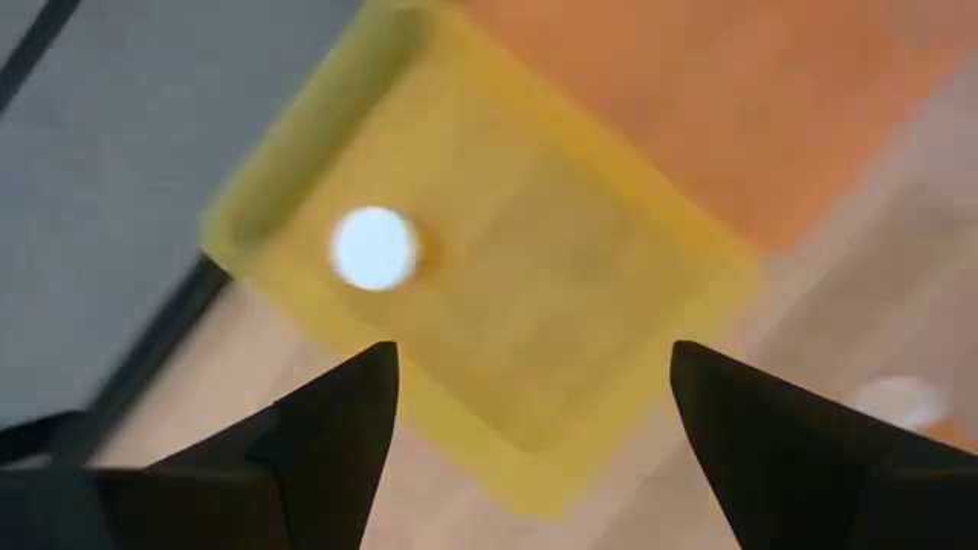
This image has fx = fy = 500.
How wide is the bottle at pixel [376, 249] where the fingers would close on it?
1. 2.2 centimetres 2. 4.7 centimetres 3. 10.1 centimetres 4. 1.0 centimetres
2. 4.7 centimetres
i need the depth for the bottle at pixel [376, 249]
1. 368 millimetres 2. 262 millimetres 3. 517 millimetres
2. 262 millimetres
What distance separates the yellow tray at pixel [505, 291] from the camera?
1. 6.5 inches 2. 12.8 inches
2. 12.8 inches
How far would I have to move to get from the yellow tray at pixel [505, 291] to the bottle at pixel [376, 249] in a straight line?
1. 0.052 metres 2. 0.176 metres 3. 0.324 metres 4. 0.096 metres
4. 0.096 metres
